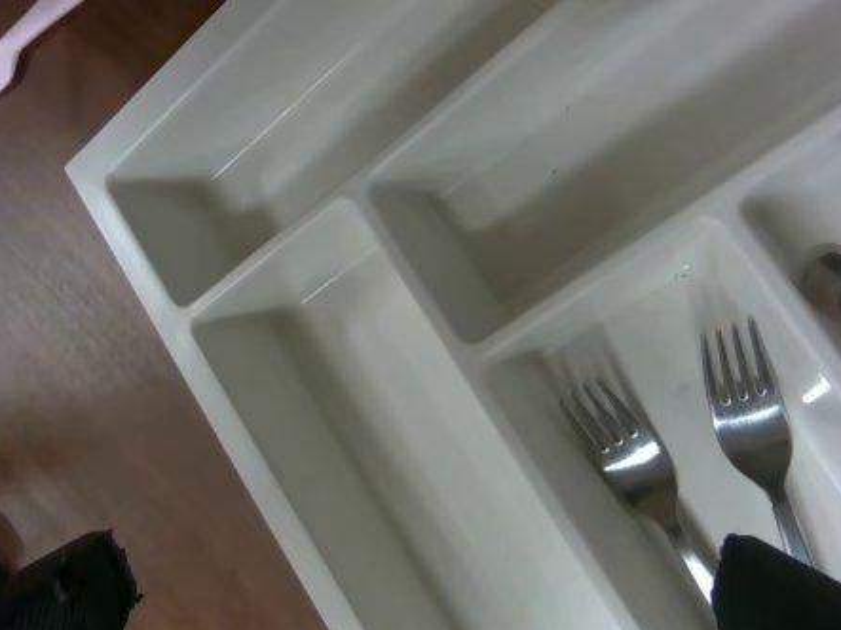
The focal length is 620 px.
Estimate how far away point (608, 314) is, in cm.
25.6
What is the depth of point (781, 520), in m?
0.240
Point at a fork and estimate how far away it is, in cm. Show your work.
Location: (748, 410)
Endpoints: (727, 457), (790, 438)
Apparent size = sqrt((790 - 727)^2 + (457 - 438)^2) = 66 px
Real size ≈ 2.4 cm
Depth = focal length * real size / apparent size = 620 * 2.4 / 66 = 22.5 cm
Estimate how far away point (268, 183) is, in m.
0.309
